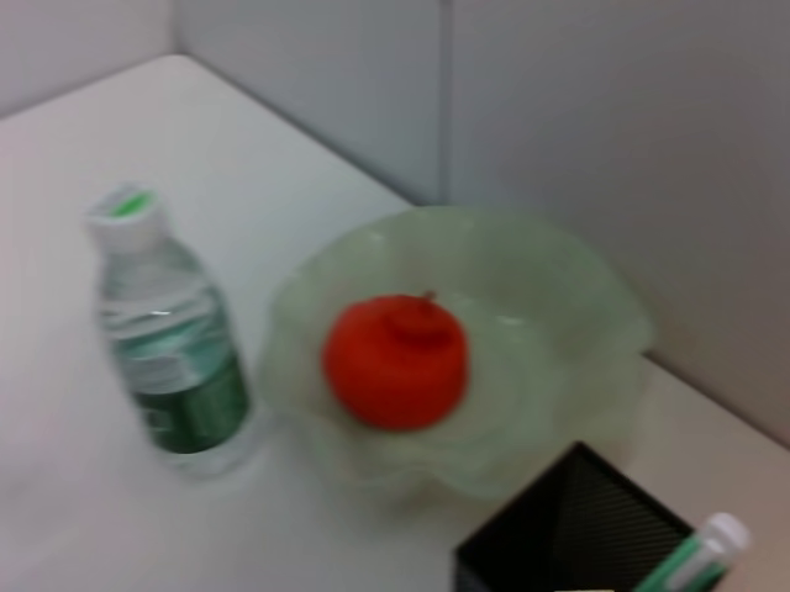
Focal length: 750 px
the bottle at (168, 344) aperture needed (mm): 58
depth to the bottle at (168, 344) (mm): 350
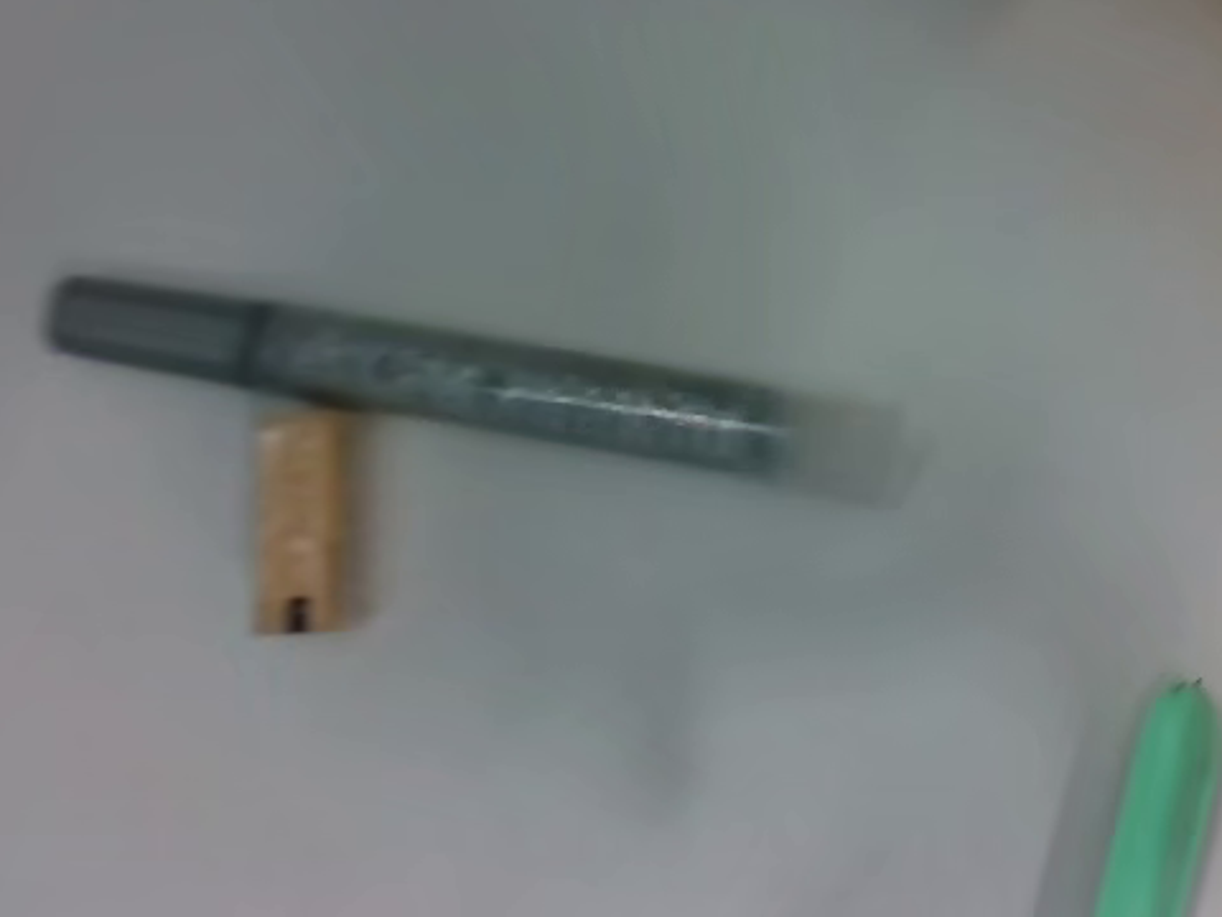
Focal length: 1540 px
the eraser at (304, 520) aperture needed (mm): 12
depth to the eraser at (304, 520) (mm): 221
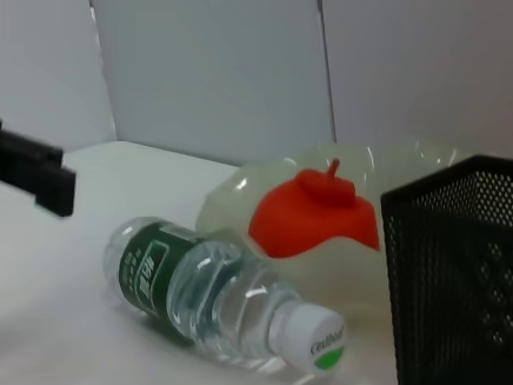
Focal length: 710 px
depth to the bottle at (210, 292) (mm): 386
